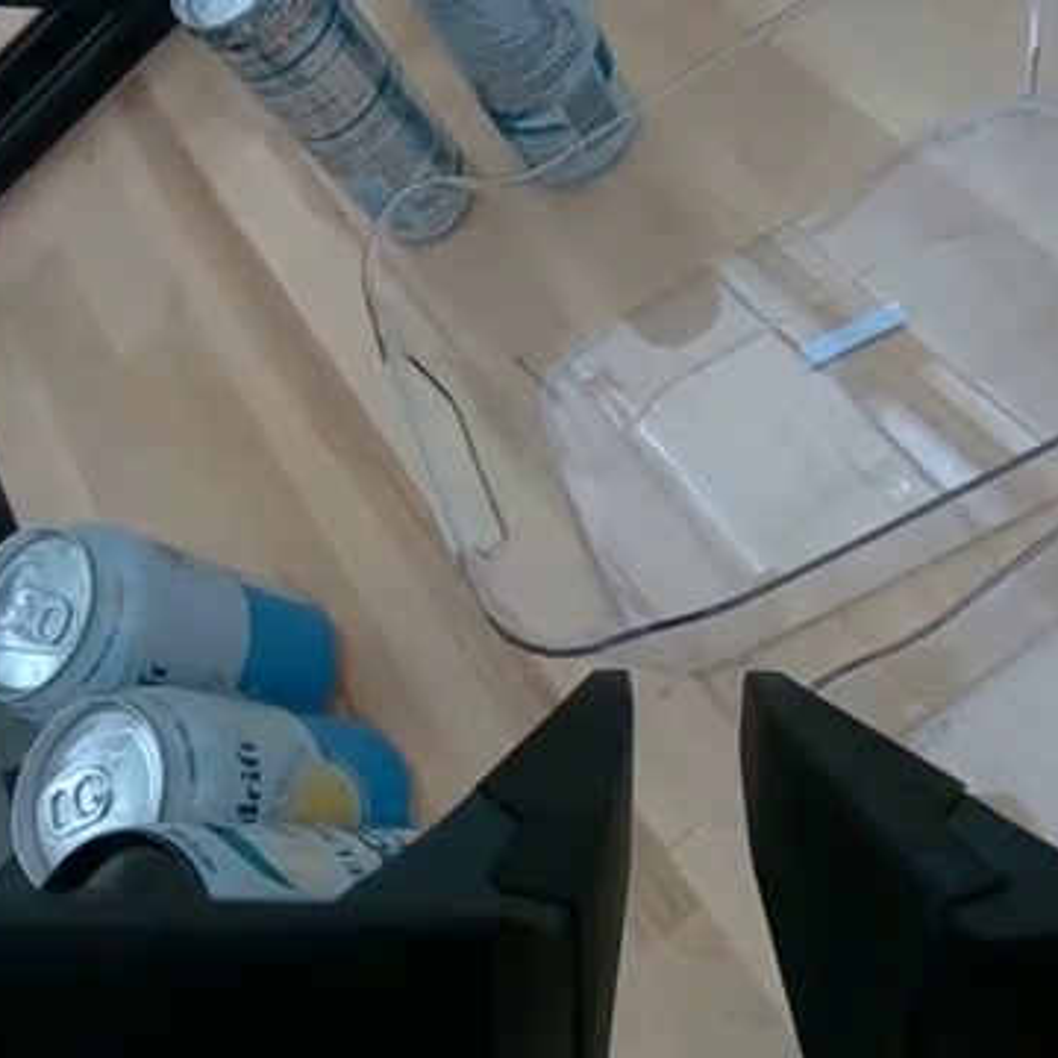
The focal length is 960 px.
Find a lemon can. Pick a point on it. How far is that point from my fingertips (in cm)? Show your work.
Where the fingertips would meet: at (688, 698), depth ≈ 10.9 cm
Lemon can: at (160, 753), depth ≈ 25.6 cm
Ahead = object depth - fingertip depth = 25.6 - 10.9 = 14.7 cm
Right of the fingertips ≈ -12.8 cm
Down from the fingertips ≈ 4.0 cm
Distance = sqrt(ahead^2 + right^2 + down^2) = sqrt(14.7^2 + (-12.8)^2 + 4.0^2) = 19.9 cm
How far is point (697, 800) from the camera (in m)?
0.322
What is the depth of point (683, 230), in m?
0.390
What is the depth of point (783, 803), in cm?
8.7
